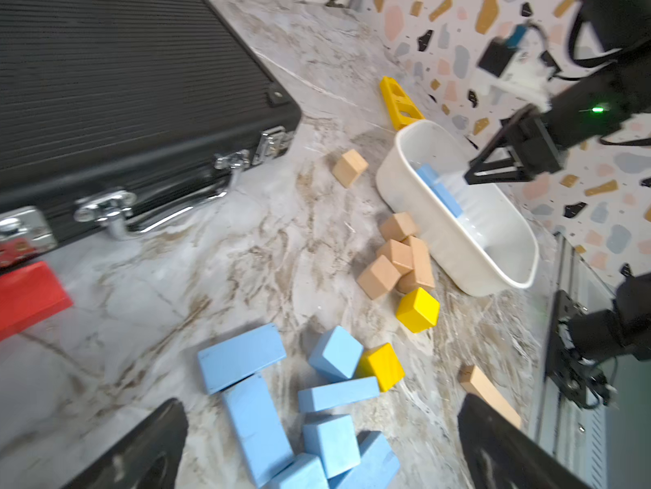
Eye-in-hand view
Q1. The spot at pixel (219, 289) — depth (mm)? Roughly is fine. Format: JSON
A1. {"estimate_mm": 229}

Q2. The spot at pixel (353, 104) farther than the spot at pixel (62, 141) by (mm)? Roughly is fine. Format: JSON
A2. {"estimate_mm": 315}

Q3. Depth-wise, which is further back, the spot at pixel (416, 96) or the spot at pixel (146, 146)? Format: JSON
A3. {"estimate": "spot at pixel (416, 96)"}

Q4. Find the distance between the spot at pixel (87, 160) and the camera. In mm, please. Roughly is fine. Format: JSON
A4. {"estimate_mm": 165}

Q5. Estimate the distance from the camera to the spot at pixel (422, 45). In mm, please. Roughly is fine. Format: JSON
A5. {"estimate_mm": 678}

